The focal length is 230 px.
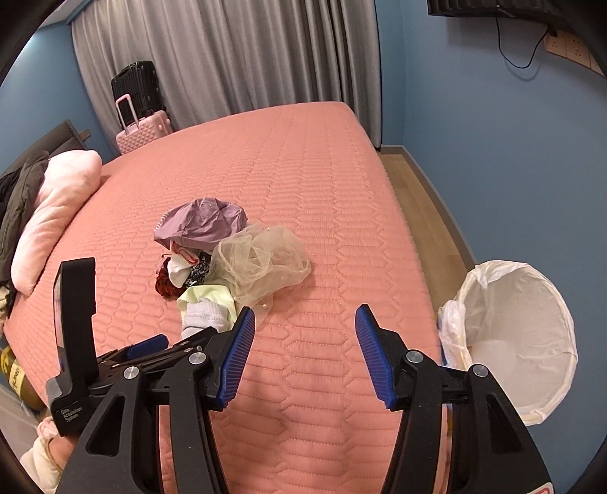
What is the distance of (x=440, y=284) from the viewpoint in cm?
80.7

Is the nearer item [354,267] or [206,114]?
[354,267]

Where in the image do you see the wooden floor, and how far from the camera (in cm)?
(425,209), 109.8 cm

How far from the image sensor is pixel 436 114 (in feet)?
2.91

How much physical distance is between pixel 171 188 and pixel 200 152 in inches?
8.68

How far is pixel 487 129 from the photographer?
0.54 meters

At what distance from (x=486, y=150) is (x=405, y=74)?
972 mm

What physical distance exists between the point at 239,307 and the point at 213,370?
205 millimetres

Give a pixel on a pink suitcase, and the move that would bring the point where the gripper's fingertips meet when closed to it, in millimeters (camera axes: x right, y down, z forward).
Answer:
(142, 129), offset (-1171, -948, 1094)

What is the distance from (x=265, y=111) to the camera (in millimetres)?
954

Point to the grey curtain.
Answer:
[228,53]

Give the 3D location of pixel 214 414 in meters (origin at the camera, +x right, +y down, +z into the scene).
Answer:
(-0.091, 0.162, 0.187)

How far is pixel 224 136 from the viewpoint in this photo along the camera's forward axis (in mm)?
763

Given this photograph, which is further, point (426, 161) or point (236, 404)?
point (426, 161)

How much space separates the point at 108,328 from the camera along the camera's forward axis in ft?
0.88

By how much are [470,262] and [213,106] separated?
1805mm

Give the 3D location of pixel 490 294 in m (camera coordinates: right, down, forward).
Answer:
(0.289, 0.061, 0.275)

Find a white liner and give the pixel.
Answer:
(520, 334)

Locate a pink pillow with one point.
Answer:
(57, 213)

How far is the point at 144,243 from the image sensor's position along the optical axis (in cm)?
39.5

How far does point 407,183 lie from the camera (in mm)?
1268

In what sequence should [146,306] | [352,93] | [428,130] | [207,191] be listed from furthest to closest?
[352,93]
[428,130]
[207,191]
[146,306]
